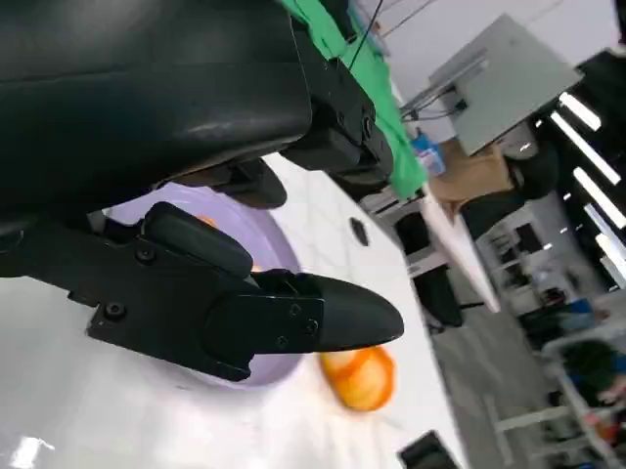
How far would I have to move to get from the spot at 82,329 to the spot at 417,365 in a straight line? Give it in cm. Tell me briefly.
That's roughly 51 cm.
Estimate the distance that separates the spot at 15,384 and the spot at 516,117. Give it in cm. Tell me briefly.
Around 126 cm, point to point.
Which of the spot at 15,384 and the spot at 516,117 is at the greater distance from the camera? Tell me briefly.
That's the spot at 516,117.
depth of the spot at 454,399
Give it in cm. Tell me briefly.
250 cm or so.
Is it the spot at 547,404 or the spot at 82,329 that's farther from the camera? Tell me briefly.
The spot at 547,404, I'd say.
Please tell me the depth of the spot at 555,266 as seen from the camera. Give it in cm. Tell me briefly.
About 495 cm.
